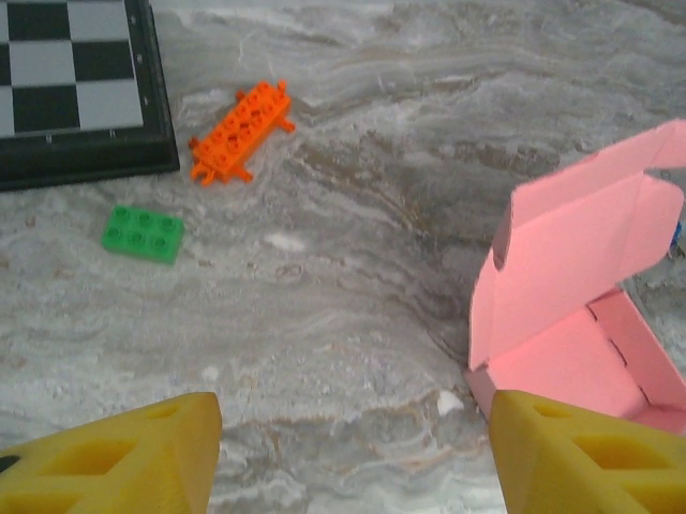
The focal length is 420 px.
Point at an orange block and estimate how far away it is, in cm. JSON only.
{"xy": [220, 155], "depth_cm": 33.1}
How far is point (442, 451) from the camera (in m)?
0.312
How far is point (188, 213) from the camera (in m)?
0.332
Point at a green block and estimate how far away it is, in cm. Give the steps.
Location: (136, 232)
Opposite edges: (107, 225), (180, 243)
Span in the image = √((180 - 107)² + (243 - 225)²) = 75 px
Actual span ≈ 5.1 cm
Depth = focal length · actual span / span in the image = 420 · 5.1 / 75 = 28.6 cm
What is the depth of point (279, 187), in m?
0.357
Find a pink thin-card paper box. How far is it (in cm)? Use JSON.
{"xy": [558, 334], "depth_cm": 36.6}
